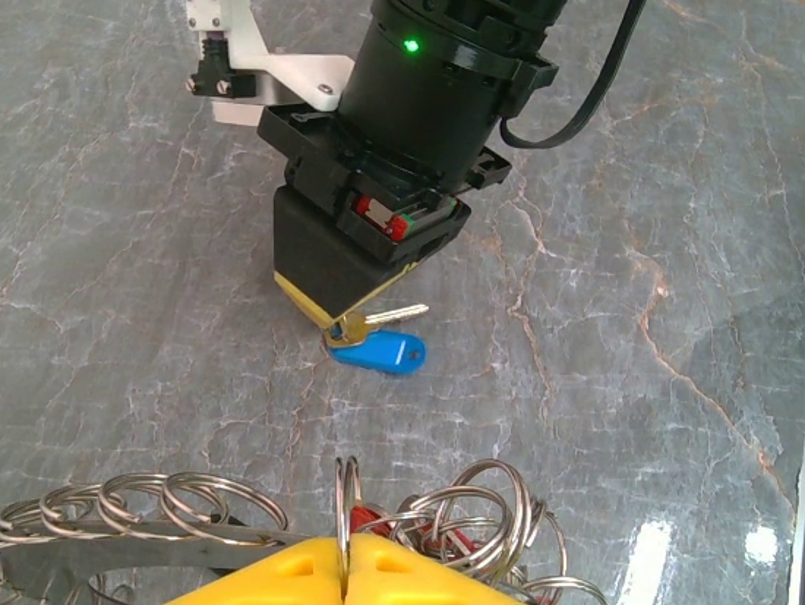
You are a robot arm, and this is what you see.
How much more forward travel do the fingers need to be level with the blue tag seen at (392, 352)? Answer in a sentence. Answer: The approach-axis offset between the TCP and the blue tag seen at (392, 352) is 17.4 cm.
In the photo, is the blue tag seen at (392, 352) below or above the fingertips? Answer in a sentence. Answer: In the photo, the blue tag seen at (392, 352) is above the fingertips.
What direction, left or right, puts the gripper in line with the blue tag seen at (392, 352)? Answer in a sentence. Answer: For alignment with the blue tag seen at (392, 352), the direction of travel is right.
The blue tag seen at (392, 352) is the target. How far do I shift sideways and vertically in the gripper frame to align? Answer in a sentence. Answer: The alignment correction needed for the blue tag seen at (392, 352) in the end effector's frame is 2.3 cm to the right and 4.5 cm down.
